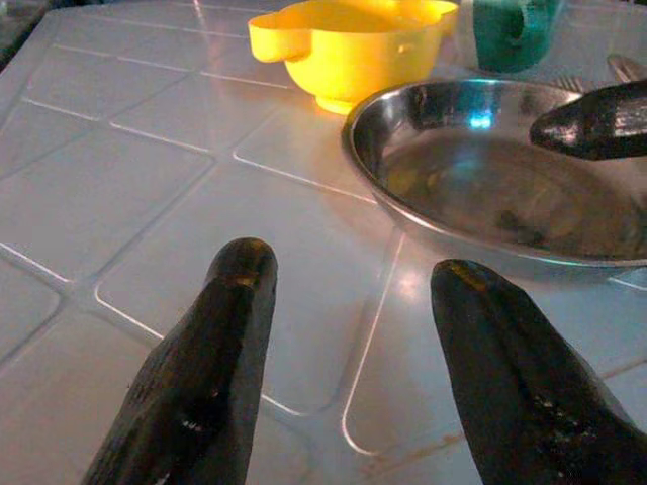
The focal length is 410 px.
The camera sees the surface at (283, 92) at a depth of 29.5 centimeters.
The camera's distance to the surface at (596, 229) comes out to 18.1 centimeters.
From the viewpoint of this photo, the surface at (431, 183) is 20.7 centimeters away.
The camera's distance to the surface at (377, 151) comes out to 21.3 centimeters.
From the viewpoint of this photo, the surface at (21, 67) is 36.8 centimeters away.
As the crow flies, the surface at (21, 67) to the surface at (317, 433) is 43.2 centimeters.
Of the surface at (317, 433) and the surface at (409, 149), the more remote from the camera is the surface at (409, 149).
